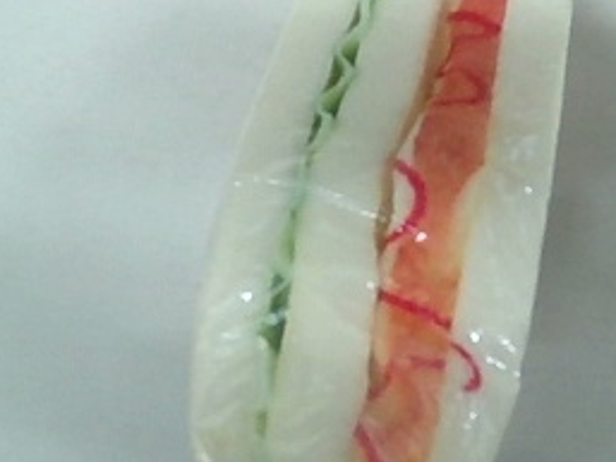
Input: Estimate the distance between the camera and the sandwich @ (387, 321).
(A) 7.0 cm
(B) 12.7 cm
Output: B
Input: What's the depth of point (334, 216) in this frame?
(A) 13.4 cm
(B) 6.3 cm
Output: A
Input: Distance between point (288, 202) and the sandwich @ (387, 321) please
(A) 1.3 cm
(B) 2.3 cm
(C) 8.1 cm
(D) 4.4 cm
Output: B
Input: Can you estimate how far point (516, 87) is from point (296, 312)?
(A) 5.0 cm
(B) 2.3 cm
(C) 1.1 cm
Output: A
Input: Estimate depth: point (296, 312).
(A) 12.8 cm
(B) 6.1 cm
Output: A
